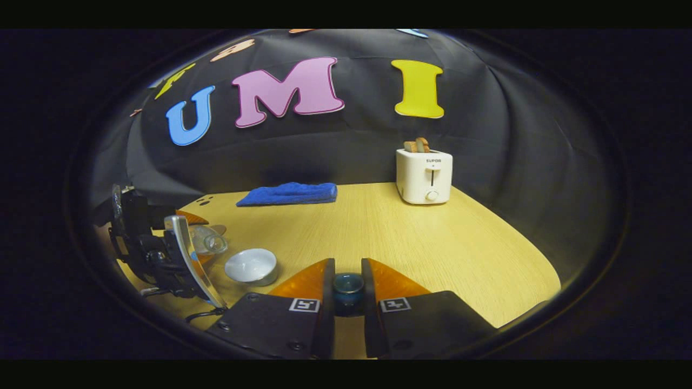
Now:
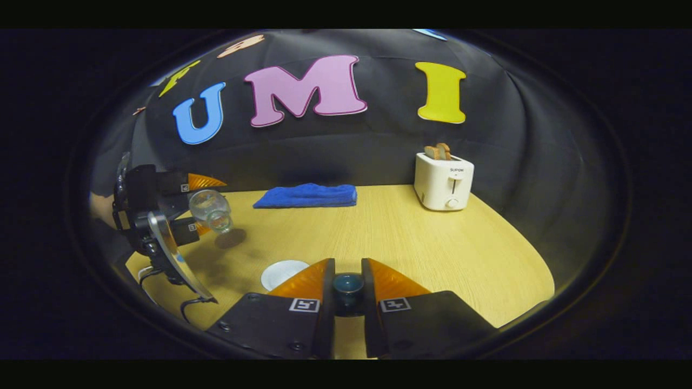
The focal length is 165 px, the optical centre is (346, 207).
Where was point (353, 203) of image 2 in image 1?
[332, 199]
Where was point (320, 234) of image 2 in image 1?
[297, 228]
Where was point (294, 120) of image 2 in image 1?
[275, 120]
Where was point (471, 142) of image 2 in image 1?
[453, 137]
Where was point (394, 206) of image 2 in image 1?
[373, 201]
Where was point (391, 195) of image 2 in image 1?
[371, 190]
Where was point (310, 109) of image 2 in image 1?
[290, 109]
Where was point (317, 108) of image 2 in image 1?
[296, 108]
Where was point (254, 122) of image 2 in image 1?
[238, 123]
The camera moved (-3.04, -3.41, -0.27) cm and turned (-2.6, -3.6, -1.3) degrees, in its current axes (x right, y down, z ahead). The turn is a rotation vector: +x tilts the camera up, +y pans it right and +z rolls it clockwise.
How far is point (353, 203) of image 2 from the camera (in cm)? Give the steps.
In image 1: (332, 199)
Lens distortion: small
Without the rotation = (332, 199) rotated by (2.6, 3.6, 1.3) degrees = (343, 191)
Shift in y = 191 − 203 = -12 px
Pixels from centre = 191 − 207 = -16 px
Depth = (focal length × move down − pixels from centre × move ahead) ÷ shift = (165 × (-3.41) − (-16) × (-0.27)) ÷ (-12) = (-562.65 − 4.32) ÷ (-12) = -566.97 ÷ (-12) = 47.2 cm
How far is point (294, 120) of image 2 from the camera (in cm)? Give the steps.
In image 1: (275, 120)
Lens distortion: too large to triangulate
Depth by eye ≈ 40.2 cm
